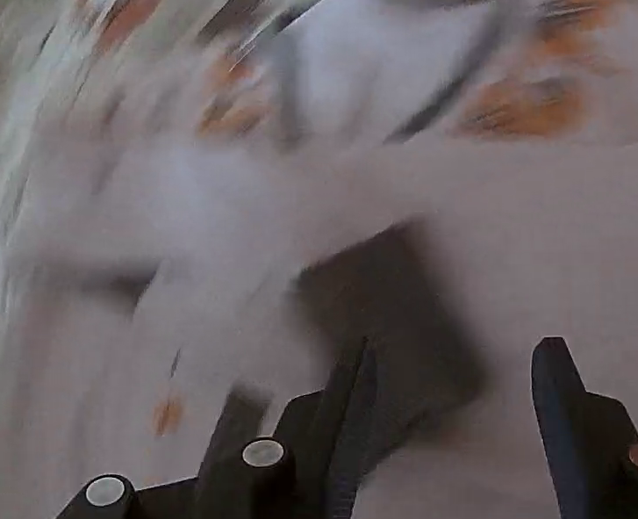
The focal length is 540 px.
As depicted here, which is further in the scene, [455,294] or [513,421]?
[455,294]

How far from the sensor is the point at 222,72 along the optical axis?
33.7 centimetres

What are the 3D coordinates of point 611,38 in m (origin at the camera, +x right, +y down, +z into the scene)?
(0.138, -0.108, 0.218)

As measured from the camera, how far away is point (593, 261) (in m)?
0.181

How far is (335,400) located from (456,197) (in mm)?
138

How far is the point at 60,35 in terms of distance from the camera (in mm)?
522

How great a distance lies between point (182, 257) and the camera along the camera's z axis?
278 millimetres

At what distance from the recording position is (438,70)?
0.801ft

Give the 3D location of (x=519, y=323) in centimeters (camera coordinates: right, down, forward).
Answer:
(7.1, 2.4, 18.4)

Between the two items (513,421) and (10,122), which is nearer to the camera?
(513,421)

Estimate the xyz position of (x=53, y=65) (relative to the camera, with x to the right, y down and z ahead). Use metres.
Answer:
(-0.290, -0.188, 0.493)

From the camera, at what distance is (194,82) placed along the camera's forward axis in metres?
0.350

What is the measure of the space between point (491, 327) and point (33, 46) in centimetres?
60.7

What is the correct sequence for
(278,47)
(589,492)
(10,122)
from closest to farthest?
(589,492) < (278,47) < (10,122)

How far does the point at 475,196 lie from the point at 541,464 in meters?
0.109

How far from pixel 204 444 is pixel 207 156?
0.534ft

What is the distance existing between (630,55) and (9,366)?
0.410 metres

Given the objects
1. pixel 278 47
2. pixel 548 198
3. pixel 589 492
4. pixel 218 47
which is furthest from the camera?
pixel 218 47

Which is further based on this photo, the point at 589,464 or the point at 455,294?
the point at 455,294

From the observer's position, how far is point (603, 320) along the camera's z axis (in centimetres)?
17.1

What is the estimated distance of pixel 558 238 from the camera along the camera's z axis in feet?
0.623

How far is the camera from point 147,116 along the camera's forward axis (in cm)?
35.8

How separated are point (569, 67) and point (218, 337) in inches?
7.95
